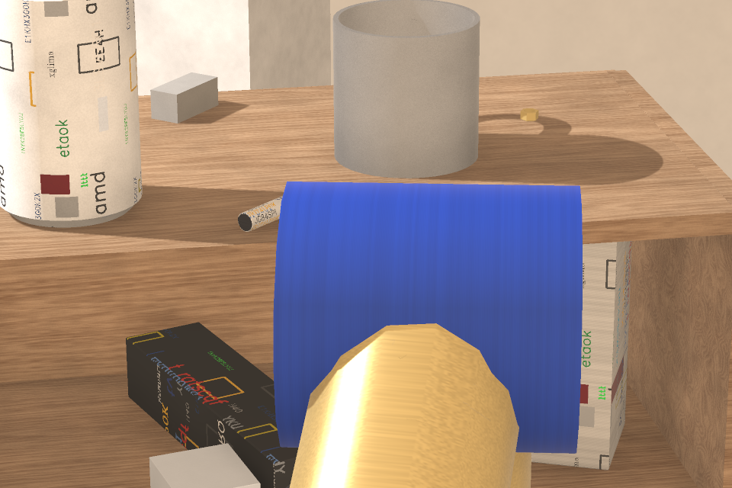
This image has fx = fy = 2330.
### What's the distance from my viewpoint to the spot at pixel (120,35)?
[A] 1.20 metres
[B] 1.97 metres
A

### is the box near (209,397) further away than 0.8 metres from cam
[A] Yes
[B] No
A

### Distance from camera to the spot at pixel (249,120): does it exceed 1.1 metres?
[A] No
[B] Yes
B

